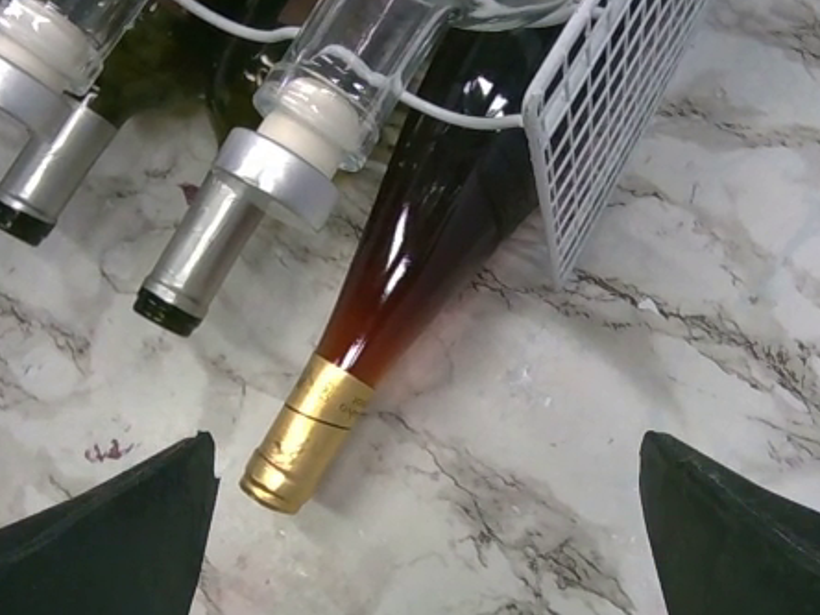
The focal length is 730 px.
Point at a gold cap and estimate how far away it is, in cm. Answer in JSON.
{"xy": [292, 458], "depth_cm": 28.8}
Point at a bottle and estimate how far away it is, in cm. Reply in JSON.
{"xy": [457, 187], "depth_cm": 28.5}
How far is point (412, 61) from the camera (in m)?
0.195
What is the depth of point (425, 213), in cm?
28.7
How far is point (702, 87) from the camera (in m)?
0.340
